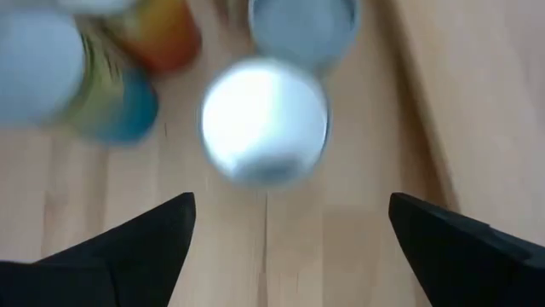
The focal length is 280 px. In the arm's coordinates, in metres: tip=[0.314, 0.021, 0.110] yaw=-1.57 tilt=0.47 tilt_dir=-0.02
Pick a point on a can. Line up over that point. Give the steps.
Can: at (265, 120)
Spot straight below the gripper: (281, 193)
Error right in the image ≈ -0.013 m
Error up in the image ≈ 0.040 m
Image right, in the arm's axes = (cos(yaw), sin(yaw)) = (cos(-1.57), sin(-1.57)) = (0.001, -1.000)
Image up, in the arm's axes = (-sin(yaw), cos(yaw)) = (1.000, 0.001)
Move = error right · image right + error up · image up = -0.013 · (0.001, -1.000) + 0.040 · (1.000, 0.001) = (0.040, 0.013) m
New position = tip + move = (0.314, 0.021) + (0.040, 0.013) = (0.354, 0.034) m
Distance to move = √(0.040² + 0.013²) = 0.042 m
Lined up before the move (within 0.02 m)? 0.042 ≥ 0.02, so no
